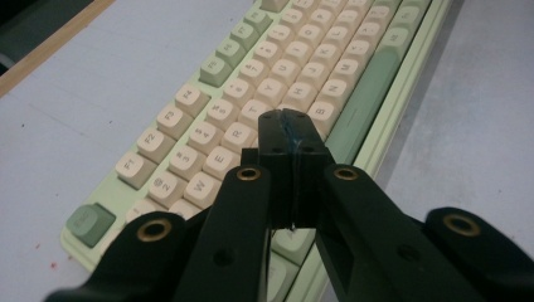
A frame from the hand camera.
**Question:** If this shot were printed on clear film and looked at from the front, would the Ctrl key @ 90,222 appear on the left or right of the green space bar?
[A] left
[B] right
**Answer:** [A]

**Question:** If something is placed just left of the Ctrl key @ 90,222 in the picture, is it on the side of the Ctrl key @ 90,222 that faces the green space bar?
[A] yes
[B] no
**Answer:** [B]

